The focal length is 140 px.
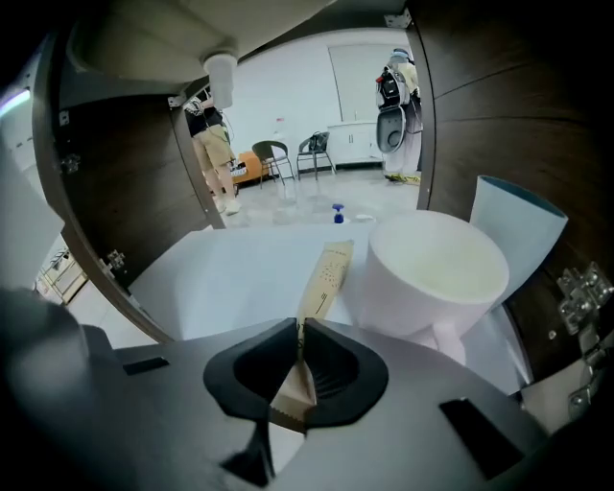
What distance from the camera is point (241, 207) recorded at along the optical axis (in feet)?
5.044

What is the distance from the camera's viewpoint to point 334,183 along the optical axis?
1.620 meters

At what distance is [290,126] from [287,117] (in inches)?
7.01

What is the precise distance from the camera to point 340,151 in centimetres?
204.0

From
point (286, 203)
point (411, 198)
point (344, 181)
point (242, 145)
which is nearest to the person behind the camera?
point (411, 198)

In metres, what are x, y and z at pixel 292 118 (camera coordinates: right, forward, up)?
(-0.236, 2.203, 2.408)

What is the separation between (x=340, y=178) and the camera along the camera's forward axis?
1.804m

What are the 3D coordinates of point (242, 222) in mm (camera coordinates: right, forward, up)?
(-525, 1160, 207)

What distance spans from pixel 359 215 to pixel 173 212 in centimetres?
90.8

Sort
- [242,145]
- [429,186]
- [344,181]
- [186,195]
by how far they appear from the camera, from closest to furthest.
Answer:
[429,186], [186,195], [344,181], [242,145]

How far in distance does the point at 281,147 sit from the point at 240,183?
1.415m

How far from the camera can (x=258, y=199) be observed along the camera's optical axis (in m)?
1.639

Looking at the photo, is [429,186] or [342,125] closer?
[429,186]

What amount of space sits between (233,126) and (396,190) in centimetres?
338.6

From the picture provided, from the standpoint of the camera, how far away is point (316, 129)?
2271 mm

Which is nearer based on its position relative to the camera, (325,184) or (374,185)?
(374,185)

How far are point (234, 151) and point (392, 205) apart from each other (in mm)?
3413

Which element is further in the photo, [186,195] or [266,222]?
[266,222]

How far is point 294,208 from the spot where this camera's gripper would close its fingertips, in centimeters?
111.1

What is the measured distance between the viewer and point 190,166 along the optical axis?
0.397m

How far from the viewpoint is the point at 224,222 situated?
126.0cm

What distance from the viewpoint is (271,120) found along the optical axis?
2119mm

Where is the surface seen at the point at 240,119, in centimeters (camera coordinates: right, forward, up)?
(-134.0, 230.6, 265.3)

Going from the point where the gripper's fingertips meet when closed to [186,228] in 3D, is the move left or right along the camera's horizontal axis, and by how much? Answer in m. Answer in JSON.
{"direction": "left", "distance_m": 0.394}

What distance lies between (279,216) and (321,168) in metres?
2.165

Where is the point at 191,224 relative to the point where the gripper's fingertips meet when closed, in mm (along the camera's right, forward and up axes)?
(-389, 324, 129)
